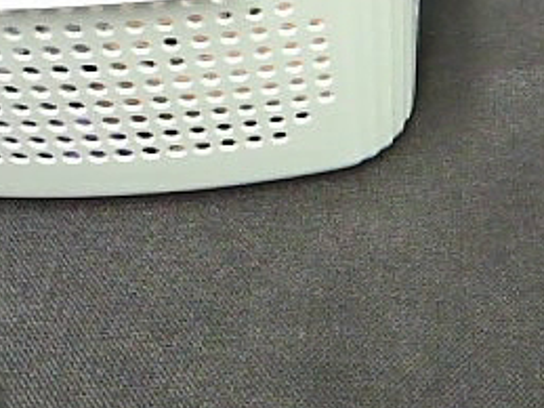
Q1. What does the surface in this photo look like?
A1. It is a dark grey surface with a woven, fabric-like texture.

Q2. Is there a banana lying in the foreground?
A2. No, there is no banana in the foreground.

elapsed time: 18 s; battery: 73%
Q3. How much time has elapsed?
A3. 18 seconds

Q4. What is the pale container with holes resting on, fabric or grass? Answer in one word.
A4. Fabric

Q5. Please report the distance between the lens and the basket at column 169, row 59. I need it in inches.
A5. around 14.7 in

